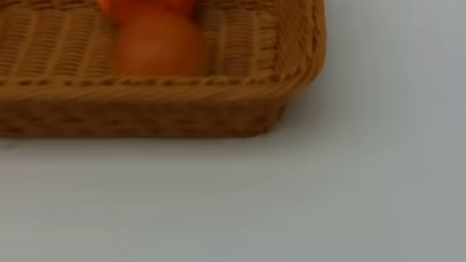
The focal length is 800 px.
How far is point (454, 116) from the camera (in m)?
0.564
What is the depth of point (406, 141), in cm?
54.9
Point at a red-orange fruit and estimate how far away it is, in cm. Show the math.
Pixel: (160, 44)
Edge pixels: (114, 42), (203, 42)
Span in the image = 203 - 114 = 89 px
Actual span ~ 6.0 cm
Distance = focal length * actual span / span in the image = 800 * 6.0 / 89 = 53.9 cm
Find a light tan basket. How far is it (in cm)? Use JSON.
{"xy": [22, 42], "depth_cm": 62.1}
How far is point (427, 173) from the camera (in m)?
0.528
